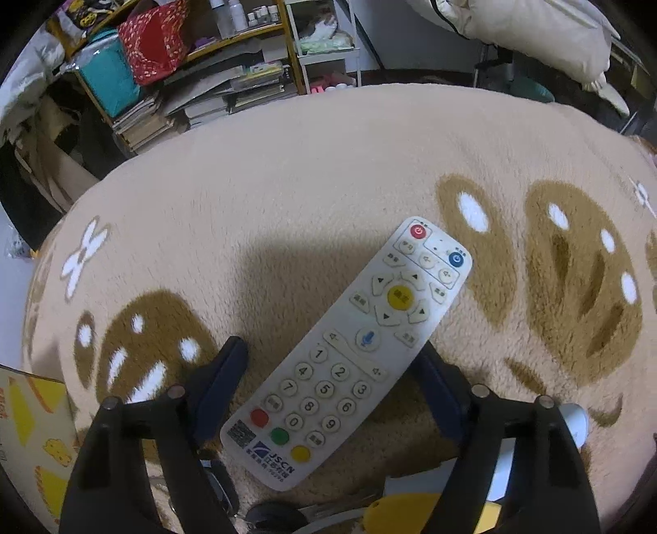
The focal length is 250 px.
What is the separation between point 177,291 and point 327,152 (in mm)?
138

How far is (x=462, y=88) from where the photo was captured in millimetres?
212

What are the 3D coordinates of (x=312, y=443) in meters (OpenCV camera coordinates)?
(-0.007, 0.068, 0.084)

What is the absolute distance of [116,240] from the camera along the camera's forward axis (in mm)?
161

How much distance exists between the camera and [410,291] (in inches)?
4.05

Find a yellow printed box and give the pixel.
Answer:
(29, 431)

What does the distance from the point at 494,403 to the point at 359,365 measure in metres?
0.054

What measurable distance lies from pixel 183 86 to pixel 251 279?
2.997ft

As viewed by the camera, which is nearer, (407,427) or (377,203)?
(407,427)

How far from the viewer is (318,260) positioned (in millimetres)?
132

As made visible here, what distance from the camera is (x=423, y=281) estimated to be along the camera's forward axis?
10.4 centimetres

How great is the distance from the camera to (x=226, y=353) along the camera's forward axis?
0.094 meters

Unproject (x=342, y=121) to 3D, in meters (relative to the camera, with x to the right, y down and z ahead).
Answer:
(0.011, -0.127, 0.186)

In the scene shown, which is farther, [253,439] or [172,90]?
[172,90]

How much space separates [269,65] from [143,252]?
83.8cm

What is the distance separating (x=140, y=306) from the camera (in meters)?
0.131

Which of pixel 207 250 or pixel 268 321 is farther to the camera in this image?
pixel 207 250

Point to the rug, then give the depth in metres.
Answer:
(288, 206), 0.150 metres

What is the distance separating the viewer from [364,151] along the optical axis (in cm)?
16.4
